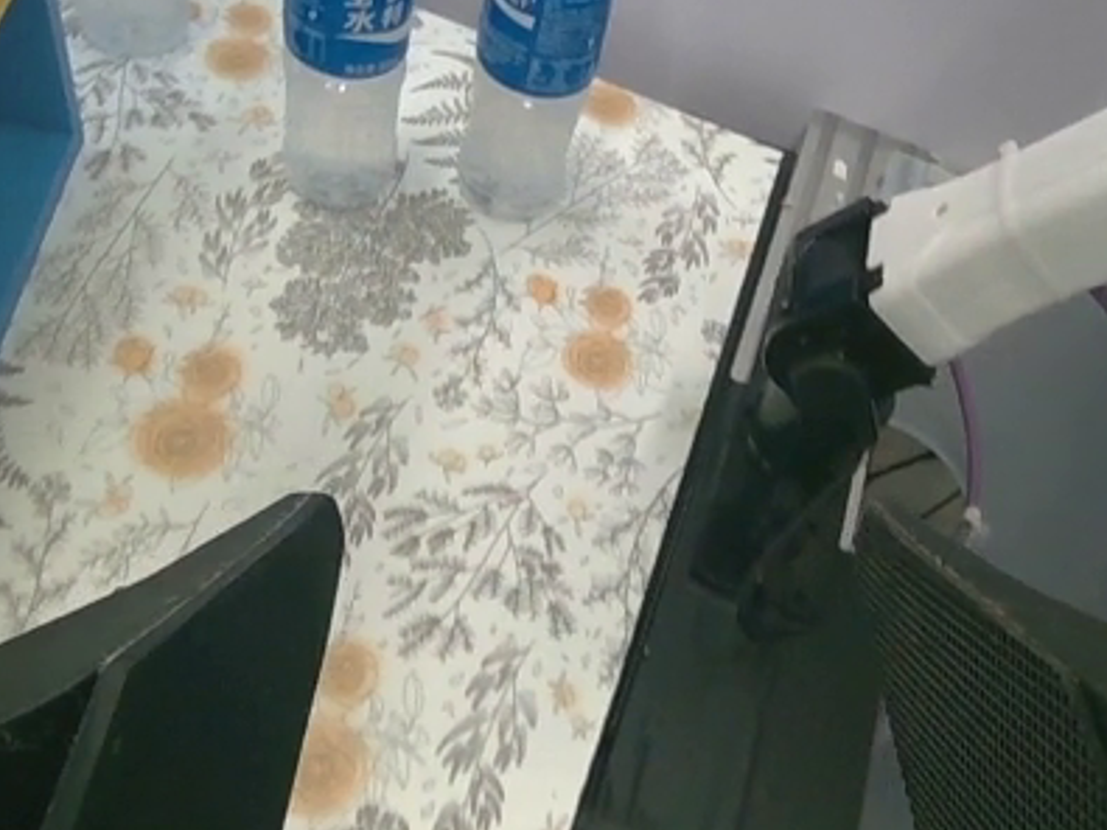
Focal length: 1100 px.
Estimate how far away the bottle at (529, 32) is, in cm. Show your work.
Physical span ≈ 6.3 cm
Edges: (480, 23), (601, 47)
Apparent span = √((601 - 480)² + (47 - 23)²) = 123 px
Depth = focal length · physical span / apparent span = 1100 · 6.3 / 123 = 56.3 cm
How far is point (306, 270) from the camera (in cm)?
60.1
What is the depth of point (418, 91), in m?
0.704
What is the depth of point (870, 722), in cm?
52.2
